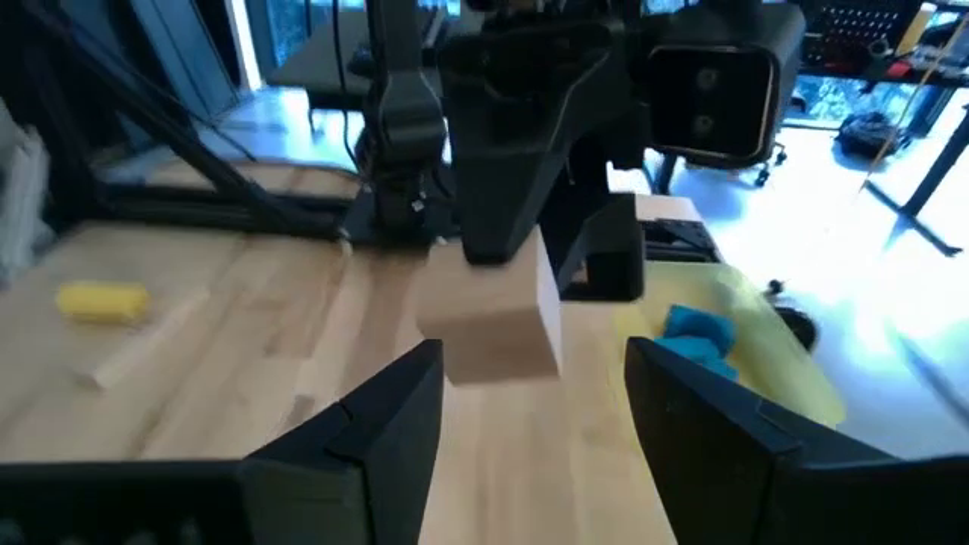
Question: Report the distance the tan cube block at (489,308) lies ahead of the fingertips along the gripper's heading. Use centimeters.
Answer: 1.2 centimeters.

